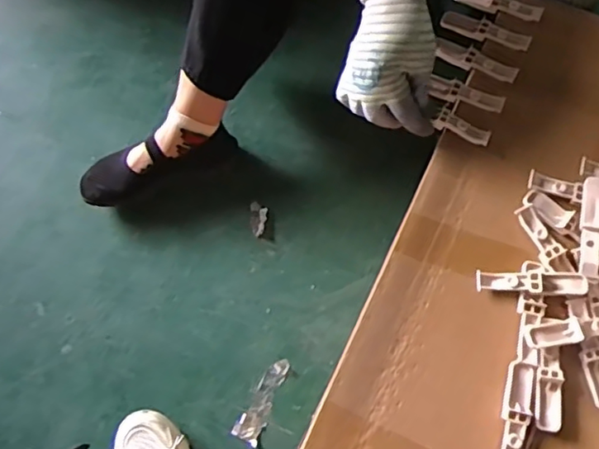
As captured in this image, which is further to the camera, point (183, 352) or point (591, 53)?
point (183, 352)

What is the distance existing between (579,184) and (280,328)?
49.5 centimetres

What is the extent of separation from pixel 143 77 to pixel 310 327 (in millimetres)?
561

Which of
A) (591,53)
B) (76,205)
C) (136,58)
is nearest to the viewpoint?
(591,53)

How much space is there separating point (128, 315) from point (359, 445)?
21.07 inches

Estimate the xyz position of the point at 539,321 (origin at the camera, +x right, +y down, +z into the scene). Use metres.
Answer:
(0.224, 0.090, 0.535)

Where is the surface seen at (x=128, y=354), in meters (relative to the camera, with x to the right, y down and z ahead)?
(-0.270, 0.206, 0.925)

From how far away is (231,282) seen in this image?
0.93 meters

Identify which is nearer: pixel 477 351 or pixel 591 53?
pixel 477 351

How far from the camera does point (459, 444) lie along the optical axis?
51.6cm

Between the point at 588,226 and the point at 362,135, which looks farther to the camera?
the point at 362,135

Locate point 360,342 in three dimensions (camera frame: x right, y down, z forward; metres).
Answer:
(0.058, 0.111, 0.544)

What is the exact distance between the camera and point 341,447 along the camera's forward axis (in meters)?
0.52

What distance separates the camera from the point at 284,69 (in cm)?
101.0

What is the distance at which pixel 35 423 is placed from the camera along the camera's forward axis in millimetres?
890

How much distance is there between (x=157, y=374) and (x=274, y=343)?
0.19 meters

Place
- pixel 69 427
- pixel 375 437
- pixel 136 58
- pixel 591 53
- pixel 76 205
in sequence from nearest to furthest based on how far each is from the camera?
pixel 375 437 → pixel 591 53 → pixel 69 427 → pixel 76 205 → pixel 136 58

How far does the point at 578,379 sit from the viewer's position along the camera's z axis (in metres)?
0.53

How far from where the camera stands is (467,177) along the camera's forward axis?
0.59 meters

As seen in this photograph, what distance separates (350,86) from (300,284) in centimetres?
41.0

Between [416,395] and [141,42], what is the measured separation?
84.3 cm

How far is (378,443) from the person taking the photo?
0.52 metres

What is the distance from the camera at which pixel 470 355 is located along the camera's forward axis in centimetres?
54.1
